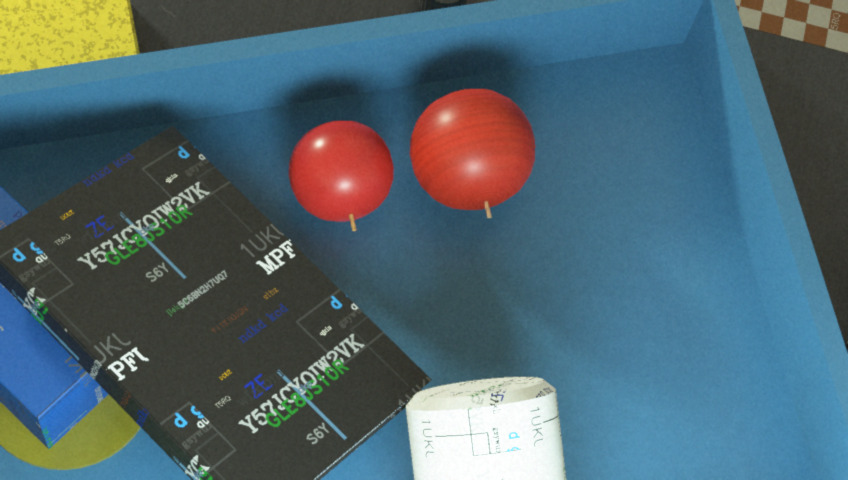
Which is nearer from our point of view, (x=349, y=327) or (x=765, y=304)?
(x=349, y=327)

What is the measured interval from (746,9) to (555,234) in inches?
49.45

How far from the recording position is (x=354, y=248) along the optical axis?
1.135 meters

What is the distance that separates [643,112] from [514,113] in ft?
0.407

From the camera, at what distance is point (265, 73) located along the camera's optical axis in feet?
3.680

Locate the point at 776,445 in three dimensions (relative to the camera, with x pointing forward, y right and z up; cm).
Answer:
(111.2, 21.6, -12.6)

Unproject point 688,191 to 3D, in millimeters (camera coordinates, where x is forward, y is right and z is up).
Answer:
(1172, 171, 31)

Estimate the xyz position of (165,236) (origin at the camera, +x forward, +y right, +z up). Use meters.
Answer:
(1.054, -0.150, 0.002)

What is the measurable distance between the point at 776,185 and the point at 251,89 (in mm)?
329

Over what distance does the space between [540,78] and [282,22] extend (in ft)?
0.569

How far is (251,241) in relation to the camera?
3.526ft

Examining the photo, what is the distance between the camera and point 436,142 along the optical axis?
3.589 ft

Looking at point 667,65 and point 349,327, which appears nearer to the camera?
point 349,327

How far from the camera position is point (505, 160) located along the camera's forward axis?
109.3 centimetres

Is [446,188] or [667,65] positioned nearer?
[446,188]

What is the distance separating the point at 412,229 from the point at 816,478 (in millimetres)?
292

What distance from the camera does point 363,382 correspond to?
104.5cm

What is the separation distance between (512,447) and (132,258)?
245mm

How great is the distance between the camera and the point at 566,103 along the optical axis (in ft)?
3.897

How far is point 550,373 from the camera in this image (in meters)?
1.116

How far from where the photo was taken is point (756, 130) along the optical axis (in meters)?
1.112
